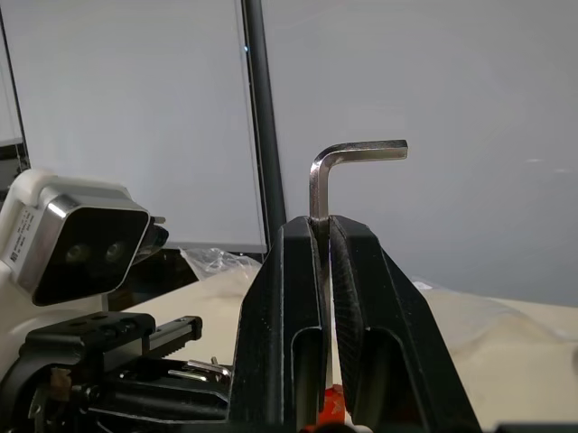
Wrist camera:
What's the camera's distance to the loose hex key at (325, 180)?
9.3 centimetres.
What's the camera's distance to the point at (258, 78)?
86.5 centimetres.
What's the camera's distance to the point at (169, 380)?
11.7 centimetres.
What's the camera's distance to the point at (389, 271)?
7.0 centimetres.
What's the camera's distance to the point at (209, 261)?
59.6 centimetres.
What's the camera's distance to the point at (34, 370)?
11.1 centimetres.
